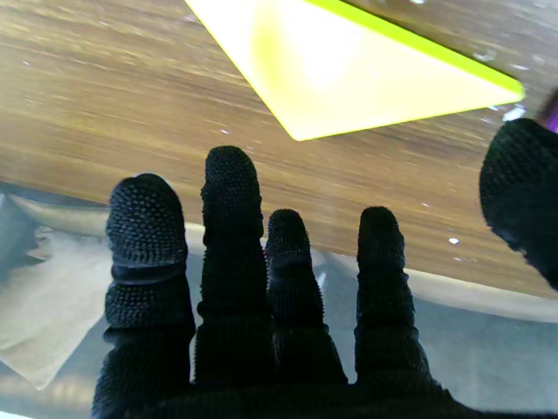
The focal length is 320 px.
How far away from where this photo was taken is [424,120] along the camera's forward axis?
0.470ft

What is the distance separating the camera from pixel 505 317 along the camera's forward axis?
0.423 m

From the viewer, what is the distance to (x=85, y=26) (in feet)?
0.433

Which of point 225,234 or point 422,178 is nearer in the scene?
point 225,234

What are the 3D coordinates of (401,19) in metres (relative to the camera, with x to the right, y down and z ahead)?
(0.040, -0.062, 0.102)

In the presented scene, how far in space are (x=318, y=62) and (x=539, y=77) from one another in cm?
7.9

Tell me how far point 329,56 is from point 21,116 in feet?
0.718

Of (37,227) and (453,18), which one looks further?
(37,227)

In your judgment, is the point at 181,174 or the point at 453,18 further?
the point at 181,174

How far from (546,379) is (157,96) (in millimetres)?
539

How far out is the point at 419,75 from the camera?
113 mm

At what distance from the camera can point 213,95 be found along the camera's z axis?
0.514 ft

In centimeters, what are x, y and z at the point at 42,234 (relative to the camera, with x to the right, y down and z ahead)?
(-31.1, 3.3, 41.8)

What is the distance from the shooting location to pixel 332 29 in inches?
4.08

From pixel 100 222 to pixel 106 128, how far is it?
0.744 feet

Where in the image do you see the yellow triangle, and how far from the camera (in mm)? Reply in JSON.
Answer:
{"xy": [334, 63], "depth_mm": 116}

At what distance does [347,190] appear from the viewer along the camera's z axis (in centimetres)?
22.4

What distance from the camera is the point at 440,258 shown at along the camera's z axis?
0.323 meters
